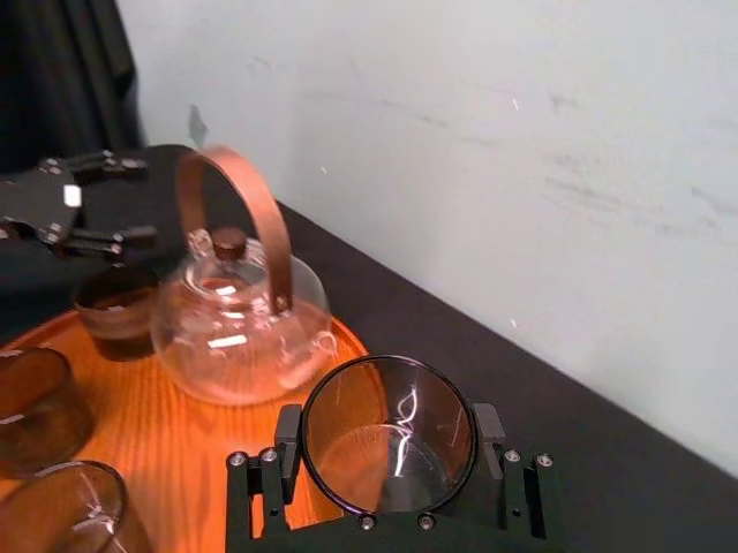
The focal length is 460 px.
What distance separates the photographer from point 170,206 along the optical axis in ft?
2.11

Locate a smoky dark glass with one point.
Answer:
(388, 427)

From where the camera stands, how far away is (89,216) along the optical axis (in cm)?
60.8

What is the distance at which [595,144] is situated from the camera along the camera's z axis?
32.8 centimetres

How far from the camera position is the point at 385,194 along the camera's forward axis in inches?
20.05

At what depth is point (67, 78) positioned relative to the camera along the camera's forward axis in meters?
0.88

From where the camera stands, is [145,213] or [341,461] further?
[145,213]

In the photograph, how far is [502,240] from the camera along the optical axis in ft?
1.37

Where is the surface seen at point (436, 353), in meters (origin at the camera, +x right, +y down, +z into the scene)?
(0.061, 0.066, 0.428)

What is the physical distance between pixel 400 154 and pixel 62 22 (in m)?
0.79

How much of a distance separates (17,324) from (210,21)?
481 millimetres

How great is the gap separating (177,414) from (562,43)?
39.9cm

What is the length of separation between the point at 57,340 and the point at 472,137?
1.371ft

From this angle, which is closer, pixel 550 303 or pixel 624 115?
pixel 624 115

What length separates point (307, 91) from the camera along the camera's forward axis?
54.6 cm

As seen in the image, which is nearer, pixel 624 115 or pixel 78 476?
pixel 78 476

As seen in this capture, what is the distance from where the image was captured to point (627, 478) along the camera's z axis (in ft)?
1.08

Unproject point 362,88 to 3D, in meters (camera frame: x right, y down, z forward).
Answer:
(-0.010, -0.206, 0.476)
